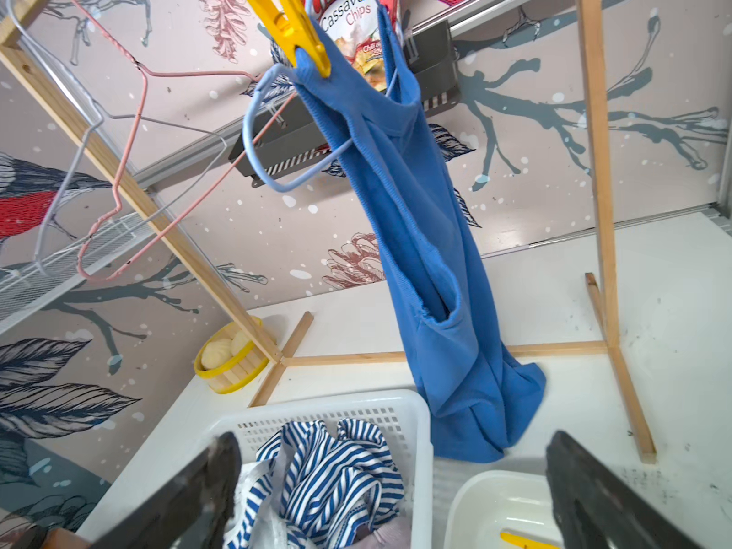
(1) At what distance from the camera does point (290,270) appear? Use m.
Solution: 0.902 m
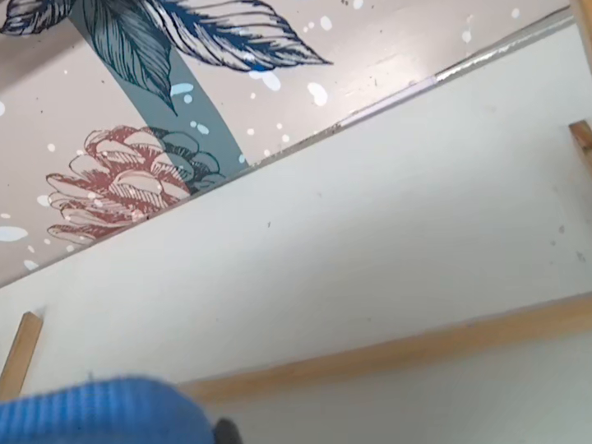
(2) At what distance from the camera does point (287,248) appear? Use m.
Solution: 0.550 m
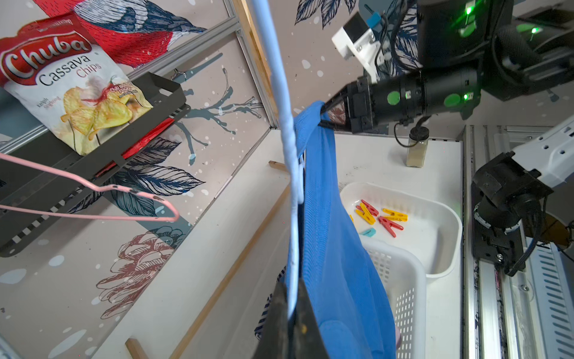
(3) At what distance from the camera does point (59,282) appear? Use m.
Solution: 0.471 m
